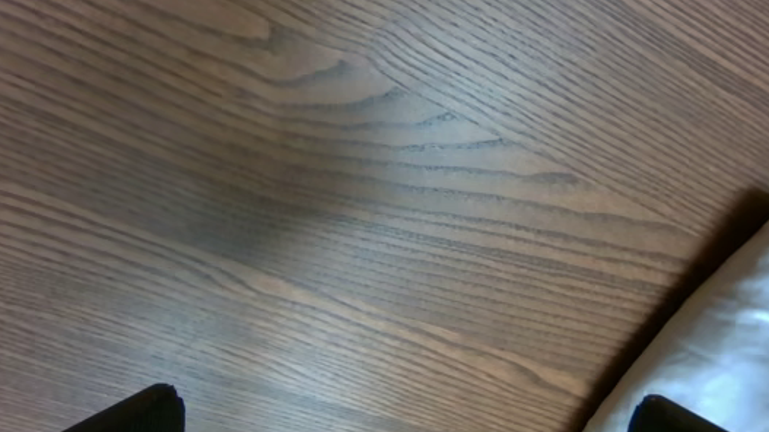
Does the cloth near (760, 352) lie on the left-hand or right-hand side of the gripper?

right

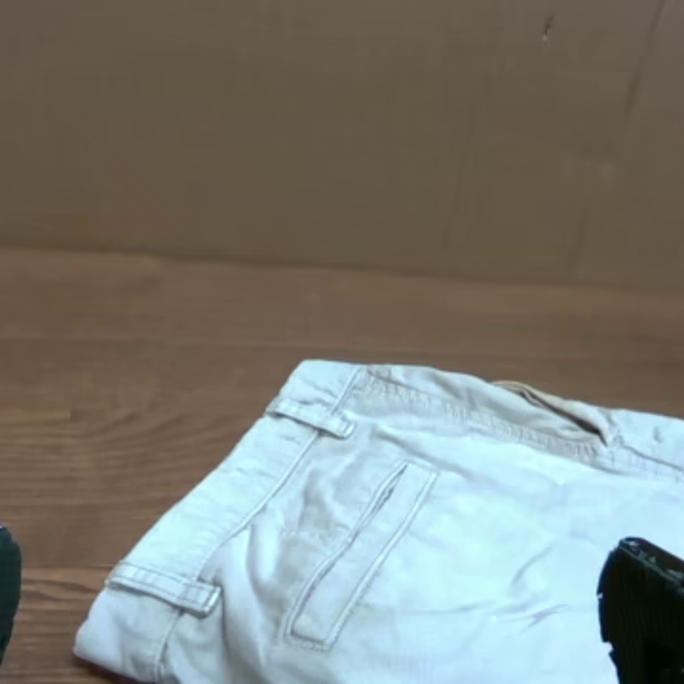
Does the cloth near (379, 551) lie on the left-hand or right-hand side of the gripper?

right

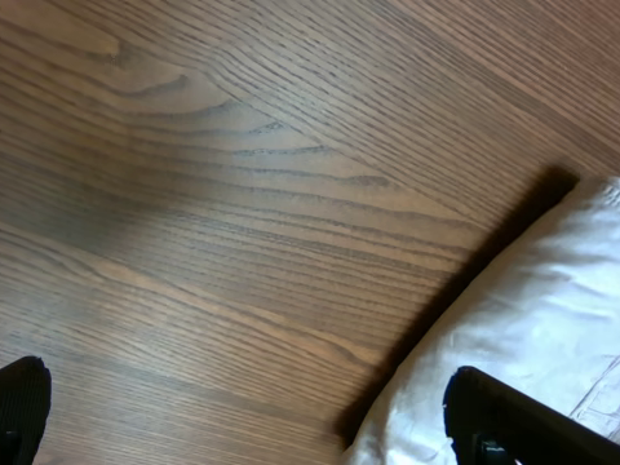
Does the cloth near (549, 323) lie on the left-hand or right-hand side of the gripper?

right

